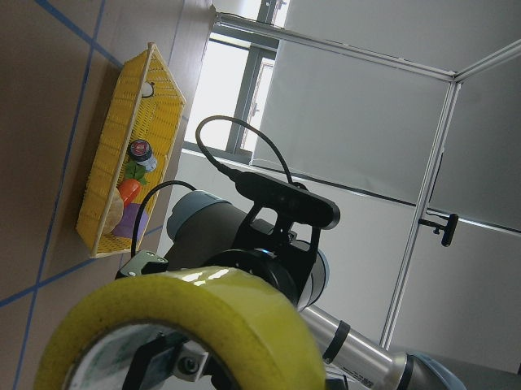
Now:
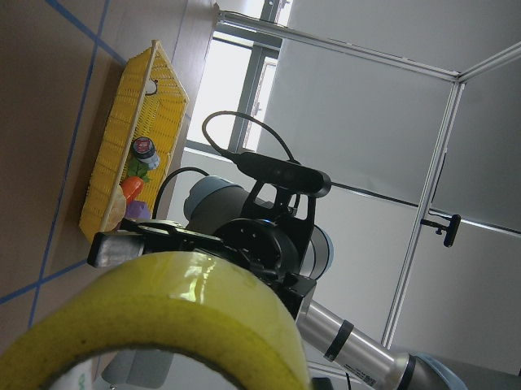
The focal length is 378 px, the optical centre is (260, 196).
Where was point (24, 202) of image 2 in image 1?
[21, 206]
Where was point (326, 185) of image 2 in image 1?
moved
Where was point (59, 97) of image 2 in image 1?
[55, 101]
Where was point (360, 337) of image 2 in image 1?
[357, 338]
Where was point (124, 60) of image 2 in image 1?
[120, 63]
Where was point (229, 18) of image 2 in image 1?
[226, 20]
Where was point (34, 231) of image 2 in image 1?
[31, 235]
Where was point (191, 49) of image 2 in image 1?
[188, 51]
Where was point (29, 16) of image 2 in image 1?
[24, 20]
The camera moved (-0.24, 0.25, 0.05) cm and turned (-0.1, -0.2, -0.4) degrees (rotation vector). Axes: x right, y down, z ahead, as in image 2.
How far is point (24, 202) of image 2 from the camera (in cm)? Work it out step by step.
Same point in image 1: (21, 206)
Lens distortion: small
With the camera's turn undone = (21, 206) rotated by (0.1, 0.2, 0.4) degrees = (23, 204)
Shift in y = 204 - 202 = 2 px, too small to triangulate
Estimated depth ≈ 51.2 cm
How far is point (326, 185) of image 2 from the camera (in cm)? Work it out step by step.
Same point in image 1: it moved, so can't triangulate
Estimated depth ≈ 32.9 cm
